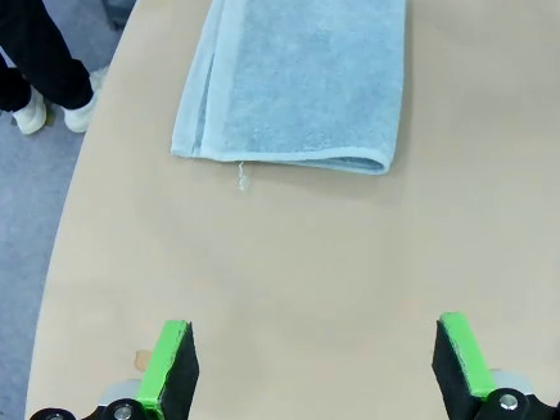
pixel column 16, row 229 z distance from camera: 1330 millimetres
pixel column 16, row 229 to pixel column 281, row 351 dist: 1314 millimetres
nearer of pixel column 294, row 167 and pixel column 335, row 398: pixel column 335, row 398
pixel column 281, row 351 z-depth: 327 millimetres
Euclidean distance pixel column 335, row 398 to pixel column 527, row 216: 208 millimetres
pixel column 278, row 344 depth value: 328 millimetres
